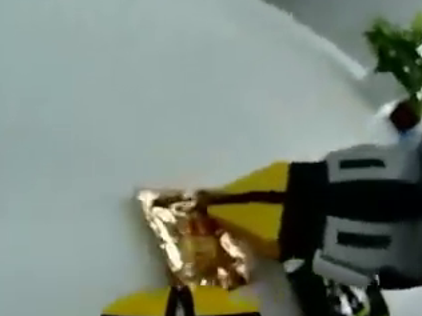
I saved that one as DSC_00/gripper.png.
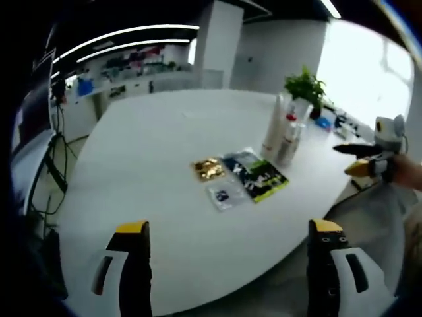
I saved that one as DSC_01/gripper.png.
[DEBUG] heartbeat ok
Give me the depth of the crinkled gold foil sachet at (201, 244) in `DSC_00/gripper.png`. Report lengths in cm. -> 14.4 centimeters
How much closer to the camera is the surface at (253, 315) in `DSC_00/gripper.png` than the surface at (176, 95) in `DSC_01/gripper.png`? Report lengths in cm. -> 76.5 centimeters
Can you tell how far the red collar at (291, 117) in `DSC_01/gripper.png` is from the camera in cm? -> 33.7 centimeters
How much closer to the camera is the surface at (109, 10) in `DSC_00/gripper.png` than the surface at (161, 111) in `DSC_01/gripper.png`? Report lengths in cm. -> 31.0 centimeters
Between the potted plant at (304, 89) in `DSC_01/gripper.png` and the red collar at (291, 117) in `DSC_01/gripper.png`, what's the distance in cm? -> 72.7 centimeters
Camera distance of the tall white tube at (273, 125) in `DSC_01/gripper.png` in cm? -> 32.8 centimeters
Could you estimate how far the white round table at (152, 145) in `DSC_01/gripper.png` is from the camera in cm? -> 36.6 centimeters
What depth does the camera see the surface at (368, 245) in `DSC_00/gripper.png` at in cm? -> 11.2 centimeters
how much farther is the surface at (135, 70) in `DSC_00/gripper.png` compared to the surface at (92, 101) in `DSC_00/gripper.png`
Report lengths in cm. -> 4.8 centimeters
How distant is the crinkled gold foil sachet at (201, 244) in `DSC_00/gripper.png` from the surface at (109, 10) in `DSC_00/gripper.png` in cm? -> 26.9 centimeters
